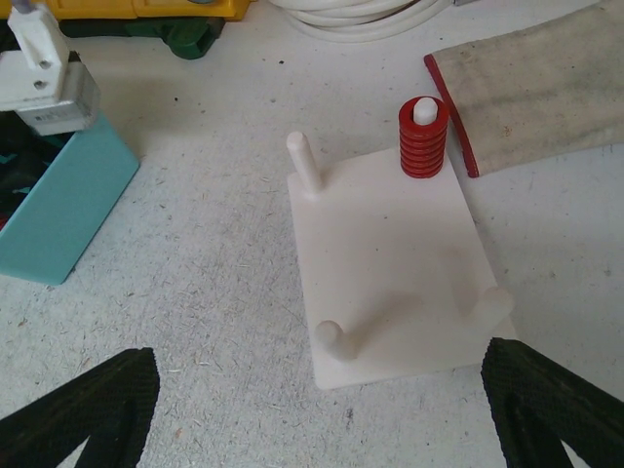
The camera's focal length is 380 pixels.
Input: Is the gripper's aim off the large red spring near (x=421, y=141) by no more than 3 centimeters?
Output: no
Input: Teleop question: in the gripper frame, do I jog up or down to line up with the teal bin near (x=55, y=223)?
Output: down
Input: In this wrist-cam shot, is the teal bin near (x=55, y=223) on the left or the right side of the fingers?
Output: left
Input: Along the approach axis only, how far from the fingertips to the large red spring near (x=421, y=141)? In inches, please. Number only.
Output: 6.4
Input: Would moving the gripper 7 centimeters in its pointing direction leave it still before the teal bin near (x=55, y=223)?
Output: yes
